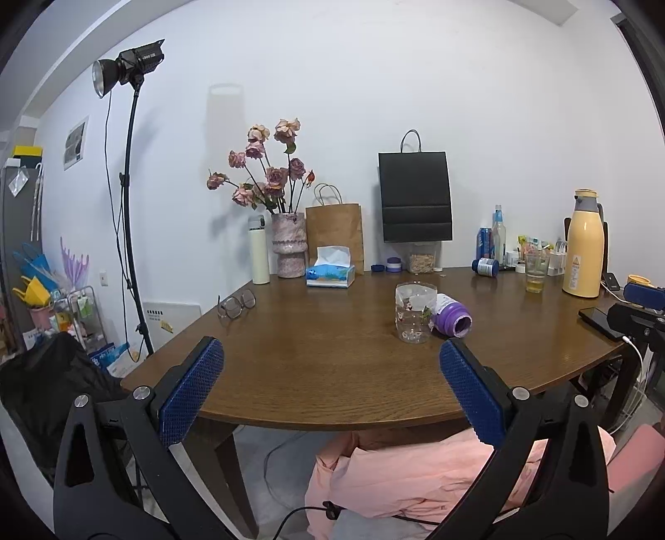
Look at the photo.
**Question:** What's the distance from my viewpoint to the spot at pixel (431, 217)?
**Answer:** 839 mm

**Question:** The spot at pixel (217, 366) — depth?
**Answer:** 98 mm

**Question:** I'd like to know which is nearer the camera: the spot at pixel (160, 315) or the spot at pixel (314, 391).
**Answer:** The spot at pixel (314, 391)

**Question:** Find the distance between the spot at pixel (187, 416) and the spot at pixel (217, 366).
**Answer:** 31 mm

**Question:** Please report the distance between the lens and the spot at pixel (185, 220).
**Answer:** 1036 mm

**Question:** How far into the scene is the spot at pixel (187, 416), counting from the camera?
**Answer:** 68 mm

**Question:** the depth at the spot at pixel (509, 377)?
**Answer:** 264 mm

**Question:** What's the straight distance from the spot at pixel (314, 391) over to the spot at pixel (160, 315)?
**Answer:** 1217 mm

